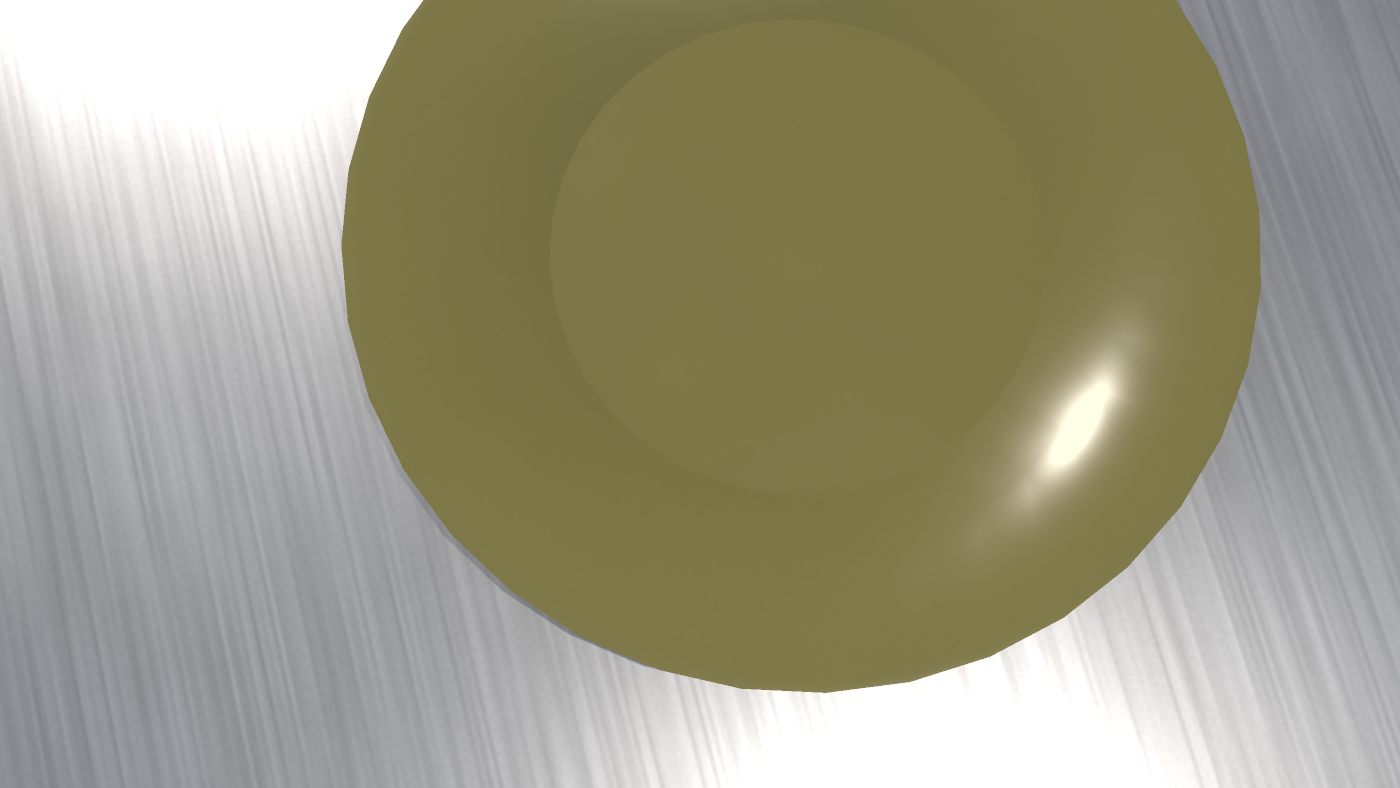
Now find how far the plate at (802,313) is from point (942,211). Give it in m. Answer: 0.030
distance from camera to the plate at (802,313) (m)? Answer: 0.310
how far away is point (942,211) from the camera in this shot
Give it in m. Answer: 0.314
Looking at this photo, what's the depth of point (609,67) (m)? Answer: 0.318
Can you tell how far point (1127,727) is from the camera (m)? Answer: 0.299
